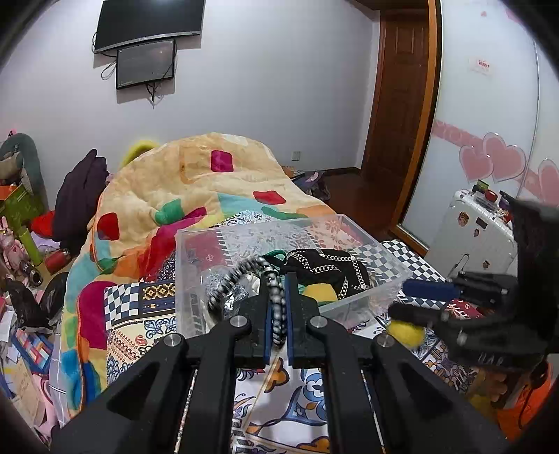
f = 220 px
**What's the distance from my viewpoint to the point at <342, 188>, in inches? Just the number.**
80.1

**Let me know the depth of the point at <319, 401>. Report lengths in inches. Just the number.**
6.1

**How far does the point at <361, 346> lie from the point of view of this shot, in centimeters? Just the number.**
6.7

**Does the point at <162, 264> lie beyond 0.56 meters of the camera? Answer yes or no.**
No

